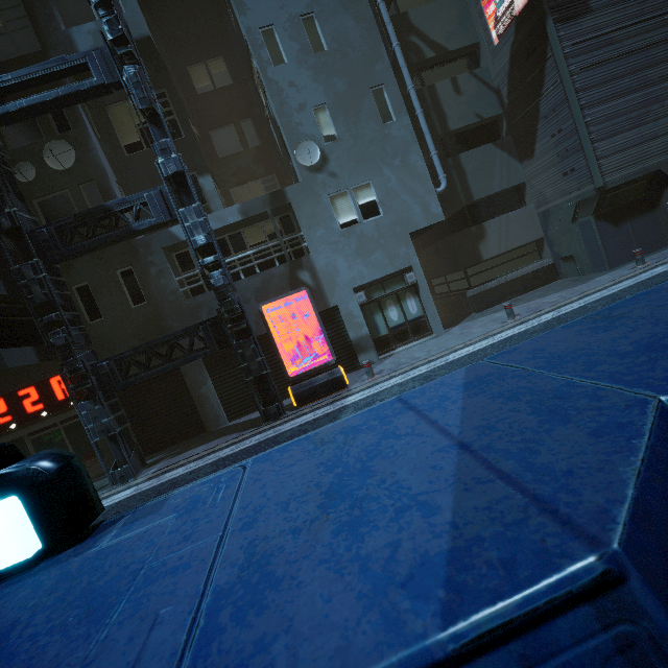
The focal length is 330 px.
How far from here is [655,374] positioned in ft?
3.37

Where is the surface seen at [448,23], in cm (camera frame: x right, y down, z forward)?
(468, -1272, 1368)

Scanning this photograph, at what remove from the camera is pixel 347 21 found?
38.5 ft

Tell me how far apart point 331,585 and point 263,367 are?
9290 millimetres

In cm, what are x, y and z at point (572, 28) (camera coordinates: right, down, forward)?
(794, -1017, 1112)

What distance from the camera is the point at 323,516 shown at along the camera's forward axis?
97cm

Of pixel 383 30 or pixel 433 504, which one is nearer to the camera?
pixel 433 504

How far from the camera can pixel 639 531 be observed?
23.7 inches

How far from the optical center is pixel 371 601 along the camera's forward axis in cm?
64

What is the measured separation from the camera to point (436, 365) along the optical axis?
9.21m

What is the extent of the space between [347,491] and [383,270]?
1168 cm

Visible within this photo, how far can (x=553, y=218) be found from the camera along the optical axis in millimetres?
13727

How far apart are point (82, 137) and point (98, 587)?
565 inches

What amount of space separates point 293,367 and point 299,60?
35.3ft

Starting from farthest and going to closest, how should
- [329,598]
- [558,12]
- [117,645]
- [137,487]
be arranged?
[558,12] → [137,487] → [117,645] → [329,598]

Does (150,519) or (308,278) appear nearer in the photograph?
(150,519)

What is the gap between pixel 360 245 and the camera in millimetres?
12109

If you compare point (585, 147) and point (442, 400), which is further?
point (585, 147)

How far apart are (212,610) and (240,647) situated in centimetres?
16

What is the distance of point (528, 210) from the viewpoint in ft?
47.2

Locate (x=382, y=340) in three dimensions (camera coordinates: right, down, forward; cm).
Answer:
(185, 26, 1271)

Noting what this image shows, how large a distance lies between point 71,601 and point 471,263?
15241mm

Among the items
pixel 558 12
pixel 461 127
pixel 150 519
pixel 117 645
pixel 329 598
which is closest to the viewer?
pixel 329 598
